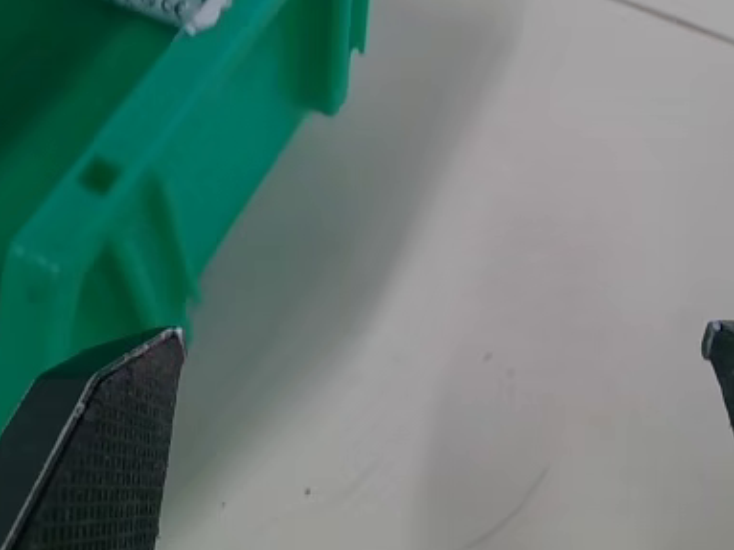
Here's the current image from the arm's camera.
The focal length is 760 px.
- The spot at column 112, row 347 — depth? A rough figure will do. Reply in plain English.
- It's about 9 cm away.
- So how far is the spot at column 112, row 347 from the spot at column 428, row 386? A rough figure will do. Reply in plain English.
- It comes to 11 cm.
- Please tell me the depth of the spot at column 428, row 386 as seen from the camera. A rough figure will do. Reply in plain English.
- It's about 19 cm away.
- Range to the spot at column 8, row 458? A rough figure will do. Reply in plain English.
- Roughly 6 cm from the viewpoint.
